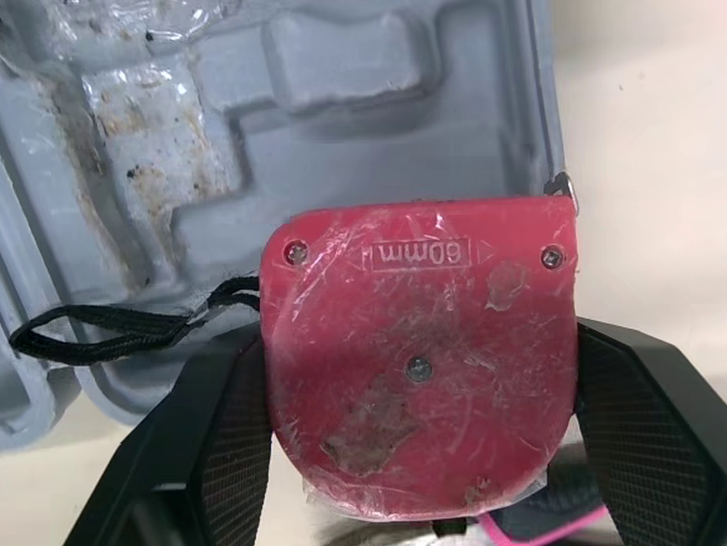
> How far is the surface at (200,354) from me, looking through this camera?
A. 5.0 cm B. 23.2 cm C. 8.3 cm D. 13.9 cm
C
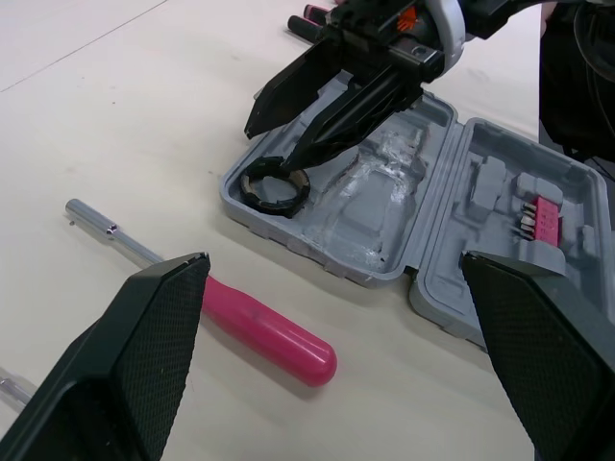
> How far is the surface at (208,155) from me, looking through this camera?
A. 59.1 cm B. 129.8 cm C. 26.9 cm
C
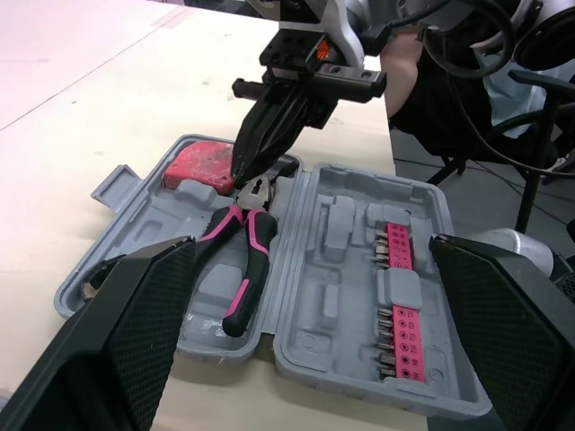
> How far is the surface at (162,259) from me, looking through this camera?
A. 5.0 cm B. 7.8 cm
B
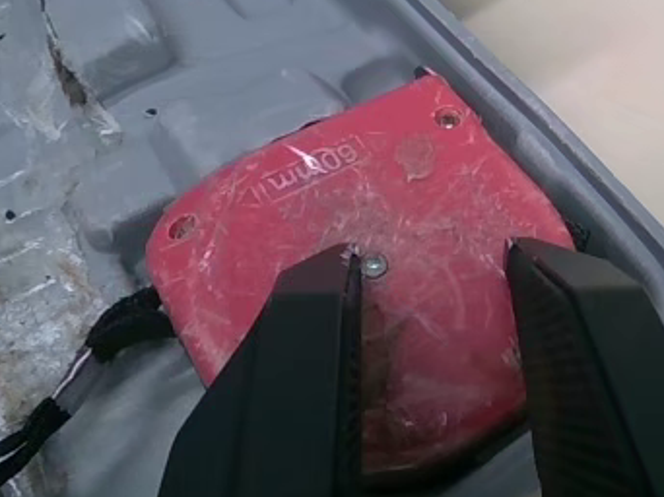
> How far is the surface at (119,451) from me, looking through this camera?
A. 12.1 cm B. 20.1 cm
A
